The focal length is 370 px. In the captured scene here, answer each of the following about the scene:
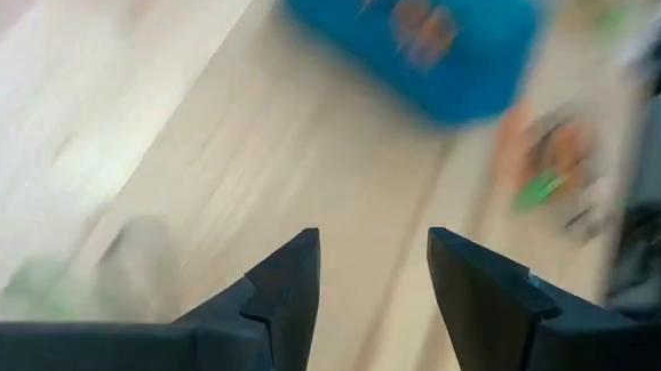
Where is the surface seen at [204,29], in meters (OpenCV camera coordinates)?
(-0.083, -0.103, 0.244)

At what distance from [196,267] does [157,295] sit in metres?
0.03

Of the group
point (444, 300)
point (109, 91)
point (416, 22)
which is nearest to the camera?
point (444, 300)

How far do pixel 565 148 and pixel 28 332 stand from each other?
0.42 m

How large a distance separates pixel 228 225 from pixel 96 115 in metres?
0.10

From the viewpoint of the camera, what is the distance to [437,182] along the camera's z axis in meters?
0.30

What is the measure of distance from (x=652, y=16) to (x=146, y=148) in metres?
0.59

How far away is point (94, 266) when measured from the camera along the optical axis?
207 mm

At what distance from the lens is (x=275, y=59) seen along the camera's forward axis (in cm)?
25.9

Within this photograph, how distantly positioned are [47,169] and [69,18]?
0.291 feet

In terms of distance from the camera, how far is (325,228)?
25.9 cm

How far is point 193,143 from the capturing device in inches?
9.20

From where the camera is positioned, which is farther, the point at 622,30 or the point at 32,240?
the point at 622,30

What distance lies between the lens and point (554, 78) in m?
0.37

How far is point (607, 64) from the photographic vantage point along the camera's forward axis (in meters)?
0.40

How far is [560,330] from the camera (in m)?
0.05

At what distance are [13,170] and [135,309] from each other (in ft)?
0.32

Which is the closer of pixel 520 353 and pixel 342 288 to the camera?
pixel 520 353

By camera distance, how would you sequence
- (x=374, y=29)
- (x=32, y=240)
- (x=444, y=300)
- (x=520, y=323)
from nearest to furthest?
(x=520, y=323)
(x=444, y=300)
(x=32, y=240)
(x=374, y=29)

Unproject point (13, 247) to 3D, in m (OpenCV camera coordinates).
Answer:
(-0.165, 0.032, 0.195)

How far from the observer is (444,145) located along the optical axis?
306 mm

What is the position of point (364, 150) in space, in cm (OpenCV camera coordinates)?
(2.5, -2.7, 27.8)

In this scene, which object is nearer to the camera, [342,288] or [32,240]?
[32,240]
